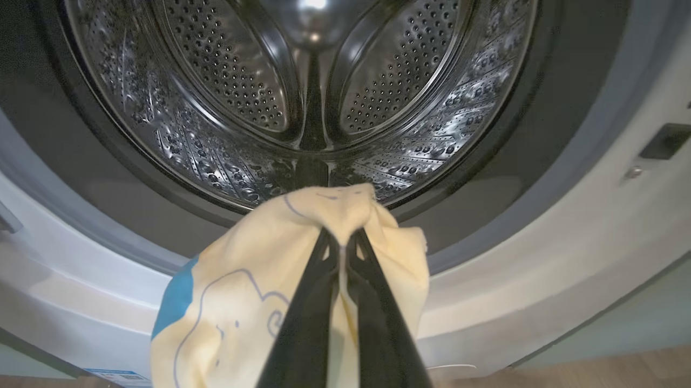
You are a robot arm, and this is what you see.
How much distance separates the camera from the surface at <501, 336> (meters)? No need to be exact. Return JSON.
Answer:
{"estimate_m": 0.29}
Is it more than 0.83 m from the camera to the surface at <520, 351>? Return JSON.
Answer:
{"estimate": false}
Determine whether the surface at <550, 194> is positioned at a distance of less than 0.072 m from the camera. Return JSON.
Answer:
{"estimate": false}
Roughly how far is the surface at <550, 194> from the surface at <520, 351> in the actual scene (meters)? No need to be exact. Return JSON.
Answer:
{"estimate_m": 0.30}
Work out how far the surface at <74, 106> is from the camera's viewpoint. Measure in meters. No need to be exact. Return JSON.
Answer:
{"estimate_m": 0.15}
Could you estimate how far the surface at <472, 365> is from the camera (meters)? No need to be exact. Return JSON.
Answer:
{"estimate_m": 0.38}
